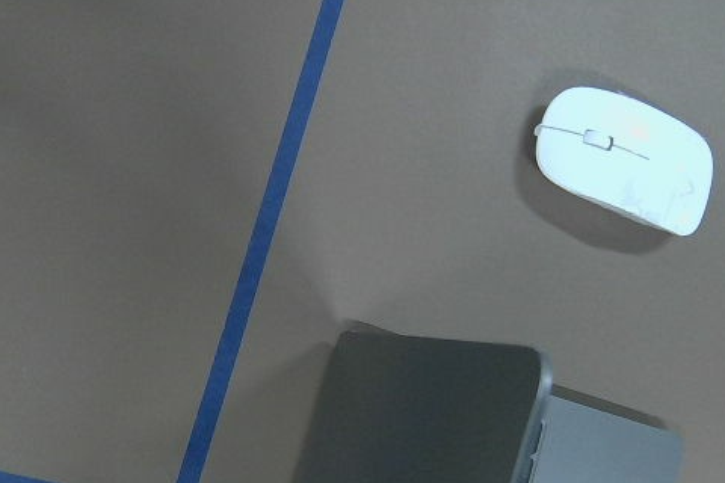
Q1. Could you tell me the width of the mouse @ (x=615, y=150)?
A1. 6.0 centimeters.

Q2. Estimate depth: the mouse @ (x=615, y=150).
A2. 36.3 centimeters.

